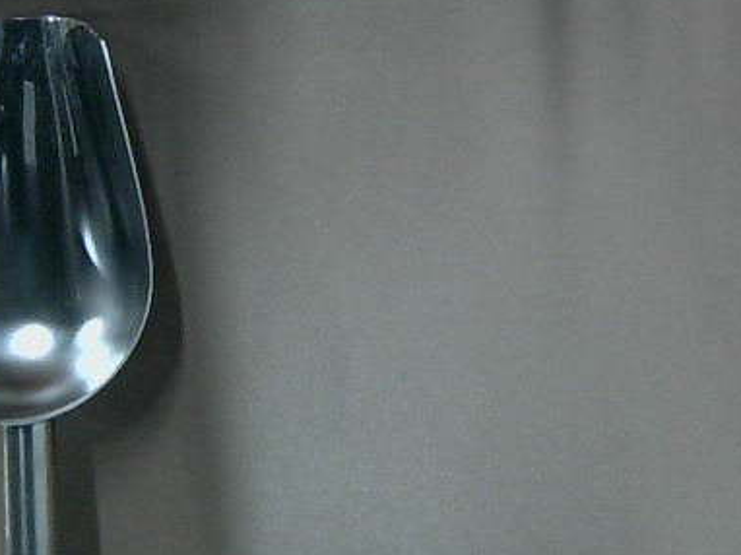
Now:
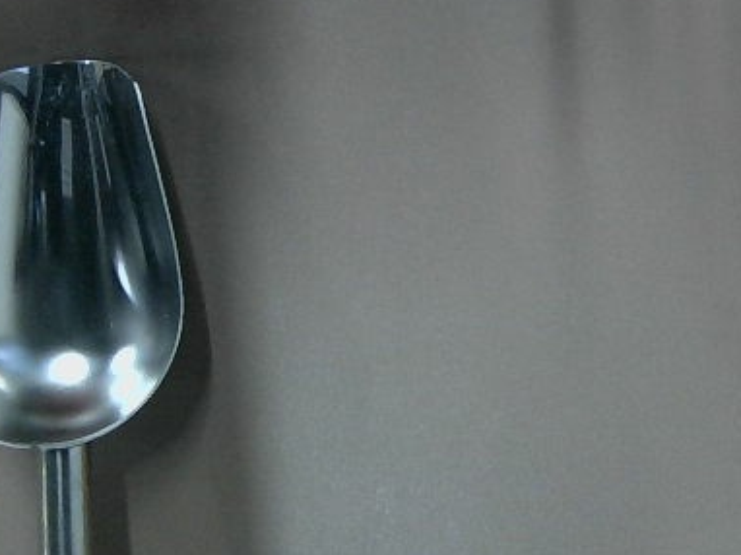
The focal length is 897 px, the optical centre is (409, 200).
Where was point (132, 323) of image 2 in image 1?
[100, 293]
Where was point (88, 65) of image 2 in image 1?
[52, 22]
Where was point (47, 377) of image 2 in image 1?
[9, 350]
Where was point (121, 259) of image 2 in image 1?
[87, 227]
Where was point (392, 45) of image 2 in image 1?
[375, 5]
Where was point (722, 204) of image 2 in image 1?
[715, 176]
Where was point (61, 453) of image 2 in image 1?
[23, 429]
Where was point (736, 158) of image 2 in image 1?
[730, 128]
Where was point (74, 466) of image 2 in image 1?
[37, 443]
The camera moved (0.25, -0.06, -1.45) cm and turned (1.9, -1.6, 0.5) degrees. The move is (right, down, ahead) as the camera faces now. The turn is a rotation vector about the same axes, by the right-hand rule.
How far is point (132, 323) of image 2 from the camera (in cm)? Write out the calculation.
In image 1: (100, 293)
Lens distortion: small
Corrected for the turn = (100, 293) rotated by (-1.9, 1.6, -0.5) degrees = (128, 325)
Disparity in x = 128 − 132 = -4 px, too small to triangulate
Estimated depth ≈ 32.2 cm
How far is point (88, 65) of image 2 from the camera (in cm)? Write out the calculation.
In image 1: (52, 22)
Lens distortion: small
Corrected for the turn = (52, 22) rotated by (-1.9, 1.6, -0.5) degrees = (81, 57)
Disparity in y = 57 − 65 = -8 px, too small to triangulate
Estimated depth ≈ 33.4 cm
